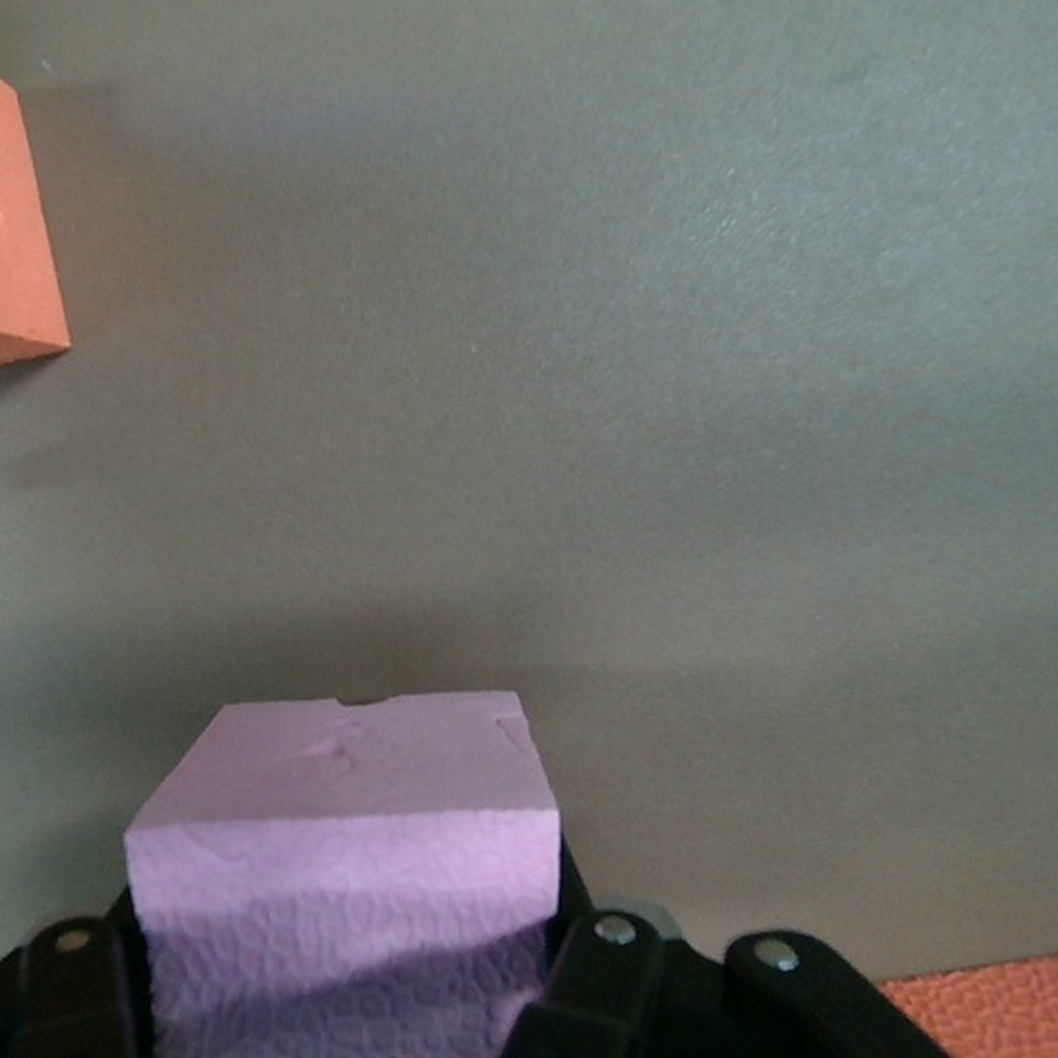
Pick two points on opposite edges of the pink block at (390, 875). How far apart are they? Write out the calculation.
Real size ≈ 5.9 cm
Opposite edges: (131, 875), (557, 875)
Size in the image = 557 - 131 = 426 px
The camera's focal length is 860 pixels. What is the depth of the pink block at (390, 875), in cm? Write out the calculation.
Depth = focal length * real size / size in the image = 860 * 5.9 / 426 = 11.9 cm
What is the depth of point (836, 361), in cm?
18.5
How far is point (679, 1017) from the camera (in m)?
0.103
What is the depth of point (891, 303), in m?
0.183
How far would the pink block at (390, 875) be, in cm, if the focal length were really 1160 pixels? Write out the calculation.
Depth = focal length * real size / size in the image = 1160 * 5.9 / 426 = 16.1 cm
